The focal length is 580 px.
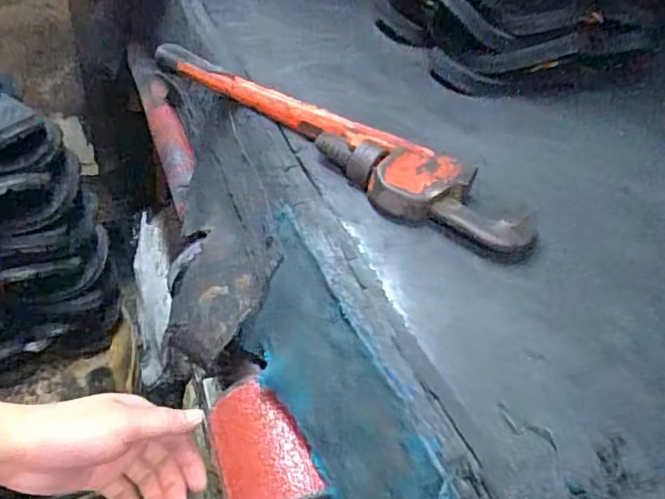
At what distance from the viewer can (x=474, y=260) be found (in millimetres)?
381

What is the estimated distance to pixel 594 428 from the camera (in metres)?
0.301

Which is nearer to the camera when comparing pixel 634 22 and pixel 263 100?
pixel 263 100

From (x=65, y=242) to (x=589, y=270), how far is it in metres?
0.607

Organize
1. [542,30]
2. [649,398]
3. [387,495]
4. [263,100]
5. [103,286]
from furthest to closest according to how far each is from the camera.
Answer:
[103,286] → [542,30] → [263,100] → [649,398] → [387,495]

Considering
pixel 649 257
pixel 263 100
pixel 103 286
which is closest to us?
pixel 649 257

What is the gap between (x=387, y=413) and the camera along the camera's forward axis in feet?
0.960

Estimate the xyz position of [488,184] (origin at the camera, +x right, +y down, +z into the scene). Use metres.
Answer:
(0.123, -0.051, 0.470)

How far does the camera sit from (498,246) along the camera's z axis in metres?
0.386

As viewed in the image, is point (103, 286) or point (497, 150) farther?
point (103, 286)

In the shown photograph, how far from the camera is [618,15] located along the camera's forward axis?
56.7cm

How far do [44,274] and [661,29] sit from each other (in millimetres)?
720

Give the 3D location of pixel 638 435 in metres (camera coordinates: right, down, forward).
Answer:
(0.155, 0.094, 0.303)

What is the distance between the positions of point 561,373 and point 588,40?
0.376 meters

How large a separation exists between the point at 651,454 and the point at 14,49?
1.695 m

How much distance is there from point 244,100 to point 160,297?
665mm

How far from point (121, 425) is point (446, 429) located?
22.5cm

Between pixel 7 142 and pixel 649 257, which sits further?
pixel 7 142

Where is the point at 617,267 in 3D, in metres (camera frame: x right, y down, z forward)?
(0.192, 0.012, 0.407)

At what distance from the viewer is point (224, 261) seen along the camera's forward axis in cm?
47.3

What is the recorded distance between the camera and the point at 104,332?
0.850 meters

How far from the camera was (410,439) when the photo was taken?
276 millimetres

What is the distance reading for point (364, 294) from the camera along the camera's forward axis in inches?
13.35
